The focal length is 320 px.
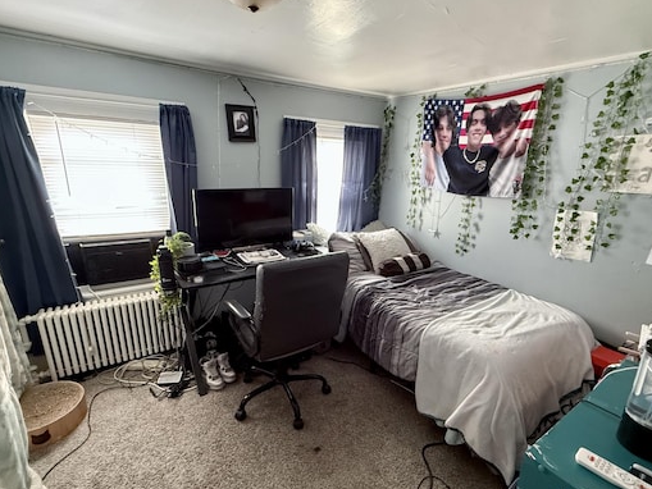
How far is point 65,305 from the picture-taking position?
2305 millimetres

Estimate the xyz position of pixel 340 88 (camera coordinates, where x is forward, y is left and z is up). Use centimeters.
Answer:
(321, -15, 151)

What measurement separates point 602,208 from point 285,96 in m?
2.66

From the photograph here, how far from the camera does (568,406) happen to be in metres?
1.72

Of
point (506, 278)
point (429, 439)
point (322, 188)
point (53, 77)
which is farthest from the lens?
point (322, 188)

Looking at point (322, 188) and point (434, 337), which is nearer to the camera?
point (434, 337)

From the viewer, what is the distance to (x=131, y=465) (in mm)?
1667

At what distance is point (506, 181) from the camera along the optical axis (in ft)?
8.46

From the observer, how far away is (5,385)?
4.31 feet

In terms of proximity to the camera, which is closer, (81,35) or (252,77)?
(81,35)

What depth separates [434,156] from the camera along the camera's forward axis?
3128 millimetres

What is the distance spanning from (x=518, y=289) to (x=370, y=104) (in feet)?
7.84

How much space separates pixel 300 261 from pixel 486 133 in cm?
206

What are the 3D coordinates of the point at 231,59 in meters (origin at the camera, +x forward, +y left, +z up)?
(2.40, 0.66, 1.31)

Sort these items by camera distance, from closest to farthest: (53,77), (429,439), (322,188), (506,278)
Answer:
1. (429,439)
2. (53,77)
3. (506,278)
4. (322,188)

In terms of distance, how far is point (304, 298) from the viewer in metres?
1.79

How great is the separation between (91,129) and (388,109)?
2720 mm

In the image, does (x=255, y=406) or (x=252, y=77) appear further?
(x=252, y=77)

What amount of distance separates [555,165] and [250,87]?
252 cm

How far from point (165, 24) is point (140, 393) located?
227cm

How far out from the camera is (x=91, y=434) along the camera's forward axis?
187cm

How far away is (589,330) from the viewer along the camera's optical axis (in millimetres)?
2064

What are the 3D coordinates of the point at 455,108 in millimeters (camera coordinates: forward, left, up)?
(2899, -1185, 1226)
